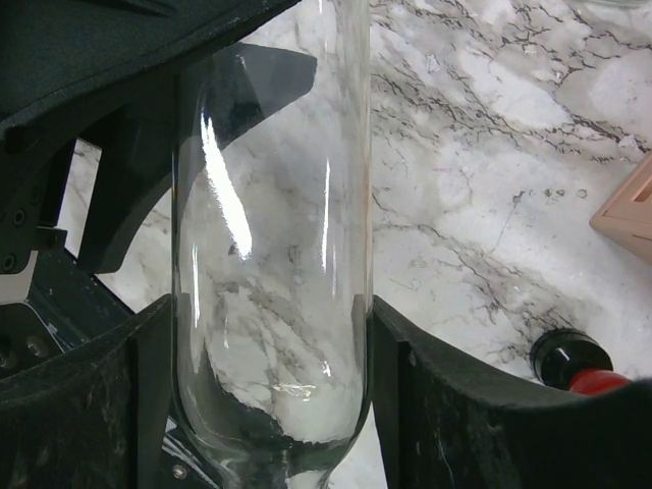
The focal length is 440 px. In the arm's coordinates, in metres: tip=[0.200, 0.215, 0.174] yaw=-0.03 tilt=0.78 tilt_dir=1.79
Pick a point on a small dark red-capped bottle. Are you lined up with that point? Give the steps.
Small dark red-capped bottle: pixel (581, 368)
Going straight down, the gripper lands at: (273, 303)
Offset right in the picture ≈ 0.147 m
Offset up in the picture ≈ -0.065 m
Picture right, in the arm's axes = (cos(yaw), sin(yaw)) = (cos(-0.03), sin(-0.03)) = (1.000, -0.030)
Picture up, in the arm's axes = (-sin(yaw), cos(yaw)) = (0.030, 1.000)
Move = offset right * picture right + offset up * picture up = 0.147 * (1.000, -0.030) + (-0.065) * (0.030, 1.000) = (0.145, -0.069) m
Target = tip + move = (0.200, 0.215) + (0.145, -0.069) = (0.345, 0.146) m
Distance to move = sqrt(0.145^2 + (-0.069)^2) = 0.161 m
Lined up (within 0.02 m)? 0.161 >= 0.02, so no
